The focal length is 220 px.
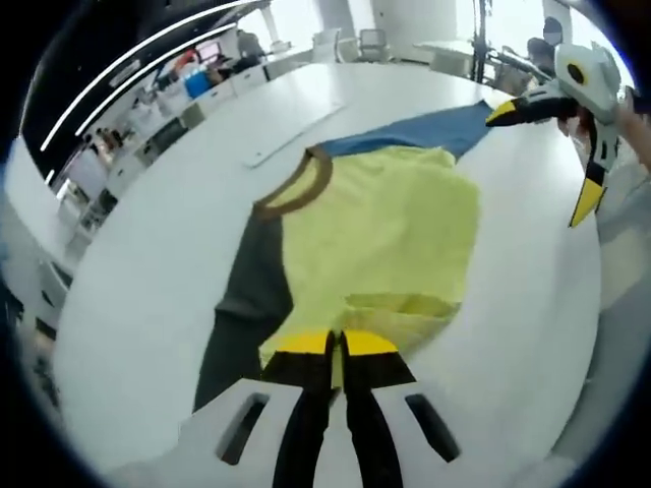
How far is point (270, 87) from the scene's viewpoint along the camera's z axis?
704 millimetres

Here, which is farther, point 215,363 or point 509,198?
point 509,198

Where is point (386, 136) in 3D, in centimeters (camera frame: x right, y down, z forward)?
(8.2, -16.2, 30.9)

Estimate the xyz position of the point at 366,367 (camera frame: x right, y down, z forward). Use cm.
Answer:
(1.2, 4.9, 7.2)

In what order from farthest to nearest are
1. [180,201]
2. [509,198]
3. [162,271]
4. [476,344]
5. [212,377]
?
[180,201], [162,271], [509,198], [212,377], [476,344]

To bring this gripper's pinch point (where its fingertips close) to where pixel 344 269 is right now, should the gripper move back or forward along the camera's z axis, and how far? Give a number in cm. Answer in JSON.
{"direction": "forward", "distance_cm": 7.9}

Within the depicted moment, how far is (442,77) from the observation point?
0.51m

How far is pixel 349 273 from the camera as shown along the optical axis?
199mm

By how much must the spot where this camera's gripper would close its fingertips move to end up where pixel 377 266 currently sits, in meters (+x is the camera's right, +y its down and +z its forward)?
(0.043, -0.024, 0.074)

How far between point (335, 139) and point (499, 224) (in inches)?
10.78

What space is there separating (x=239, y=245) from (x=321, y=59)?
7.852 feet

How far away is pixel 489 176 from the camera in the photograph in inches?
9.33

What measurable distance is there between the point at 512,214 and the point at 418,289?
0.541 ft

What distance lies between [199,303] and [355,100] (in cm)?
51.3

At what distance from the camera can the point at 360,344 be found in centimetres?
9.1

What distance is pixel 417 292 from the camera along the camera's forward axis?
0.569ft

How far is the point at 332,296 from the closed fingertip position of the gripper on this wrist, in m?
0.06

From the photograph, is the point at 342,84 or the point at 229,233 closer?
the point at 229,233

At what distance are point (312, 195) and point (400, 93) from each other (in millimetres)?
410

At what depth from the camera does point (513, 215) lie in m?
0.20

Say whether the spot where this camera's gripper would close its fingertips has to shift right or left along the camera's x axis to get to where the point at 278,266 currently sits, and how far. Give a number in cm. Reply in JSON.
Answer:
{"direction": "left", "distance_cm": 5.5}

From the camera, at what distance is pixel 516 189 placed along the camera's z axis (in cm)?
21.6

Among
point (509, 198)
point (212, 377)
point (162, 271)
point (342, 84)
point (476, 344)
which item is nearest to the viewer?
point (476, 344)

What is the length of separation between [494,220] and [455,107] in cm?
33.6

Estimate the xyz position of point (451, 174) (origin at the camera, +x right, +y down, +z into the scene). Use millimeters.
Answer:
(130, -72, 207)

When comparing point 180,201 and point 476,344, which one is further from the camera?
point 180,201

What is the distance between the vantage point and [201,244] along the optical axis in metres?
0.27
